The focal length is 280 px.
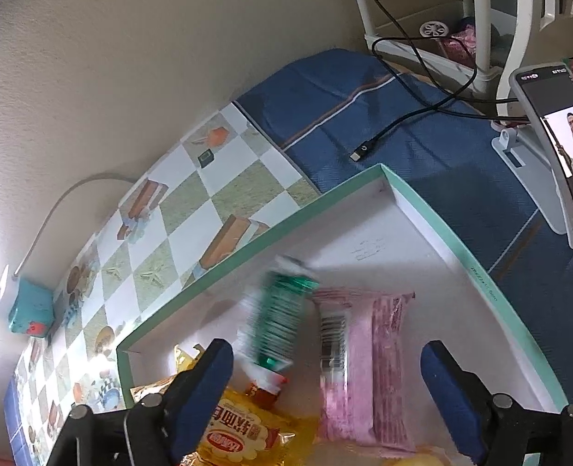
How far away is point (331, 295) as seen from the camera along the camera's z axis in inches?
6.86

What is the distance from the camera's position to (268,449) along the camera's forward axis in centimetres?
12.1

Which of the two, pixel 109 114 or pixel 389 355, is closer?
pixel 389 355

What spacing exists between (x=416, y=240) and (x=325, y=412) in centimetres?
13.5

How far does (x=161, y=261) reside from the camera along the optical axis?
0.959 feet

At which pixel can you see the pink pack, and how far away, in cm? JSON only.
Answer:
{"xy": [365, 368], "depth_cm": 13.2}

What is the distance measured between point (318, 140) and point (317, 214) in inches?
4.17

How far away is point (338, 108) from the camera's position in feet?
0.98

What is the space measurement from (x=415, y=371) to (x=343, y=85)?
0.32 metres

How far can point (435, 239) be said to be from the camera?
0.589 ft

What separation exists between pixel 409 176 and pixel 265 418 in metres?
0.21

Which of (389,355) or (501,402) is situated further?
(389,355)

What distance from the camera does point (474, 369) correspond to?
135mm

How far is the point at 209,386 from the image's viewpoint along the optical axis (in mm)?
84

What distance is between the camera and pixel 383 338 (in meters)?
0.14

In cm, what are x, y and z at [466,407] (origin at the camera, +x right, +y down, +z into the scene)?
(4.8, 4.7, 5.5)

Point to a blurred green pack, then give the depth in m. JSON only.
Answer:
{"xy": [280, 313], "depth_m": 0.166}

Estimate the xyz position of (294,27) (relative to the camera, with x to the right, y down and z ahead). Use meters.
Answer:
(0.000, -0.321, 0.357)

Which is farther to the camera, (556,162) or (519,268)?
(519,268)
